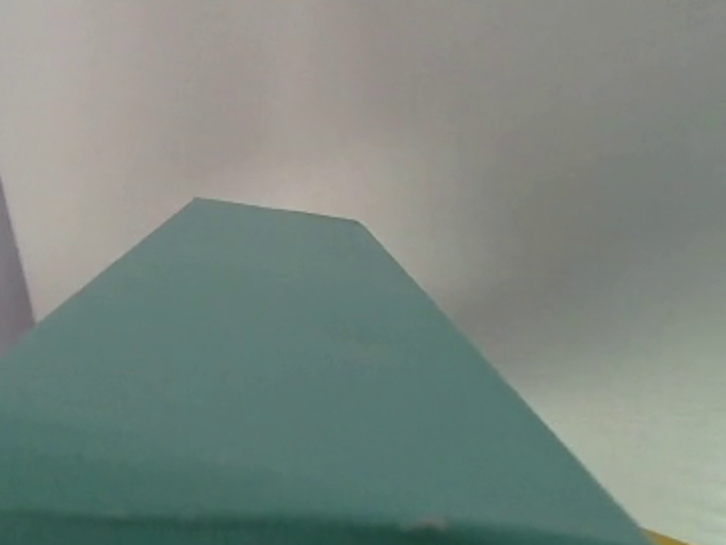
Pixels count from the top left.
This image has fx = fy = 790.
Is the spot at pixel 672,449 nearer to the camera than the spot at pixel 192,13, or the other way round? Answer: Pretty sure it's the spot at pixel 672,449.
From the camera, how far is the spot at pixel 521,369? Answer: Roughly 8.7 in.
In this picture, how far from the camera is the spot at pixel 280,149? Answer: Around 11.4 in.
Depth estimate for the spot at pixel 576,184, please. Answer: The spot at pixel 576,184 sits about 7.5 in away.
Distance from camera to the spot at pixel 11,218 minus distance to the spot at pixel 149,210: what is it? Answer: 10.0 in more distance.
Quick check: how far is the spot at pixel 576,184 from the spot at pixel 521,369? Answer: It's about 2.2 in.
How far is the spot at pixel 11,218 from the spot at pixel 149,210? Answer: approx 12.6 in
